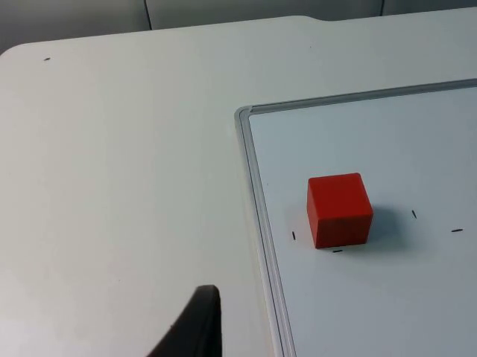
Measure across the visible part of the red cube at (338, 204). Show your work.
Actual span ≈ 6.6 cm
Endpoints: (336, 176), (343, 244)
Span in pixels = √((343 - 336)² + (244 - 176)²) = 68 px
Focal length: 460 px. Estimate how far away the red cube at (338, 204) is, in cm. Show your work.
Depth = focal length × actual span / span in pixels = 460 × 6.6 / 68 = 44.6 cm
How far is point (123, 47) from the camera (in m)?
0.717
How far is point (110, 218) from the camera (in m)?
0.489
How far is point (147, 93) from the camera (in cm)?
63.4
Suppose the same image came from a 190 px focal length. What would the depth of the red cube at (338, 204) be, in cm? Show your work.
Depth = focal length × actual span / span in pixels = 190 × 6.6 / 68 = 18.4 cm
